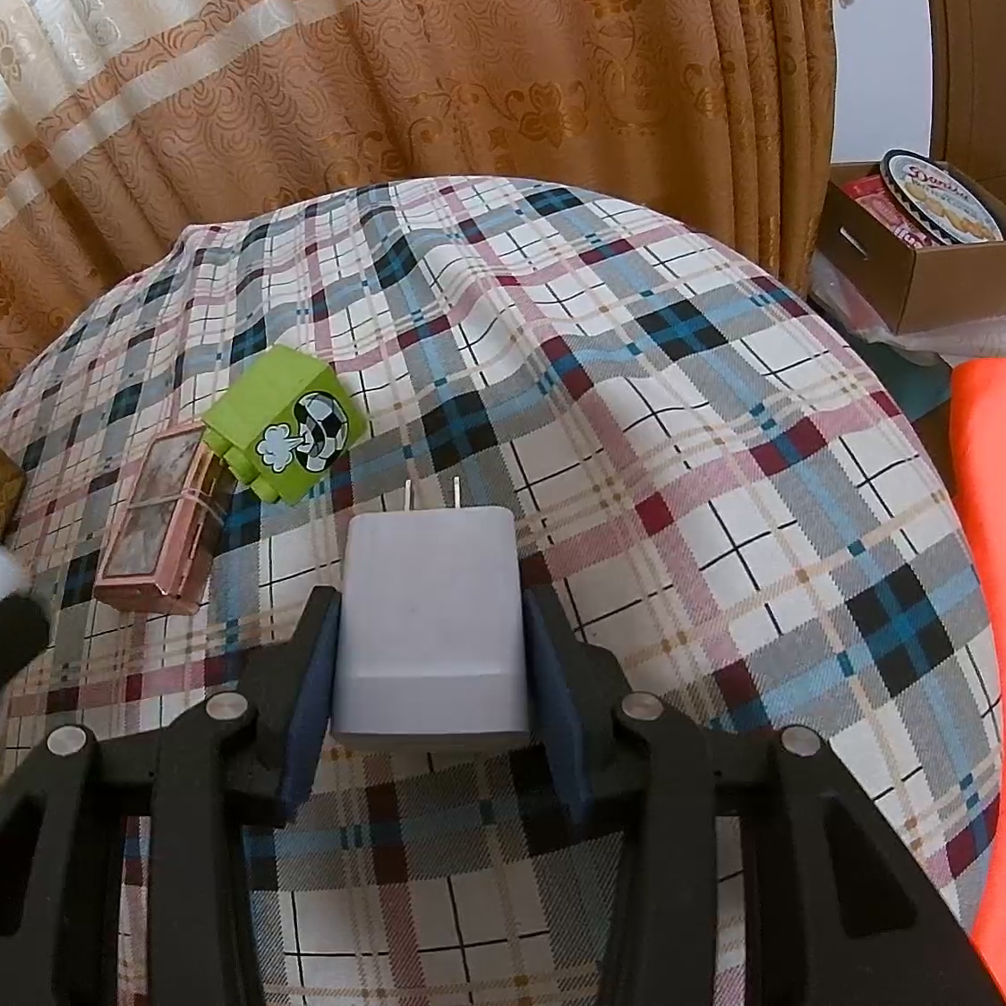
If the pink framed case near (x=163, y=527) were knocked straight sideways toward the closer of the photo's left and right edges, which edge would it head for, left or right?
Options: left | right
left
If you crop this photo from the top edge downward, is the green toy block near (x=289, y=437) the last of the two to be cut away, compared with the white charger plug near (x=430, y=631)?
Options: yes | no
no
